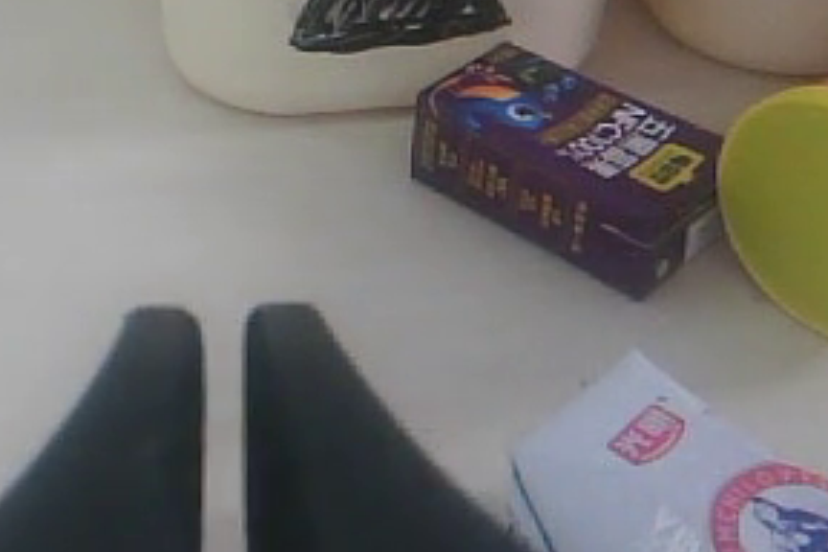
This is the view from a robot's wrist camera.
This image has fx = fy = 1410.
Input: How long does the purple carton at (587, 171) measure from end to end (meters)?
Output: 0.094 m
